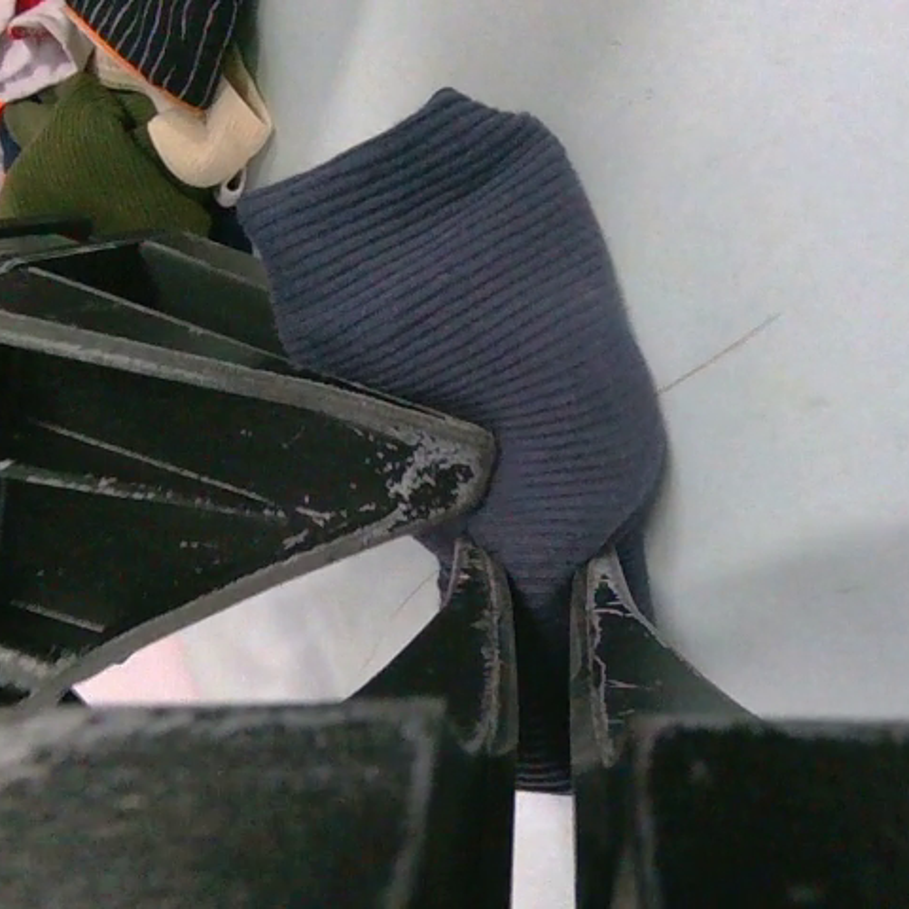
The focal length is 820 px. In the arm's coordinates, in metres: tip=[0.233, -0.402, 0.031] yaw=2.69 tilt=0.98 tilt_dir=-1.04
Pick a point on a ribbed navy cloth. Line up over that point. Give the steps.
Ribbed navy cloth: at (432, 250)
Where the gripper would land: (632, 529)
Offset right in the picture ≈ -0.011 m
Offset up in the picture ≈ 0.056 m
Picture right, in the arm's axes = (cos(yaw), sin(yaw)) = (cos(2.69), sin(2.69)) = (-0.900, 0.436)
Picture up, in the arm's axes = (-sin(yaw), cos(yaw)) = (-0.436, -0.900)
Move = offset right * picture right + offset up * picture up = -0.011 * (-0.900, 0.436) + 0.056 * (-0.436, -0.900) = (-0.015, -0.055) m
New position = tip + move = (0.233, -0.402) + (-0.015, -0.055) = (0.218, -0.457) m
Length of the move = sqrt((-0.015)^2 + (-0.055)^2) = 0.057 m
Already lined up (within 0.02 m)? 0.057 >= 0.02, so no
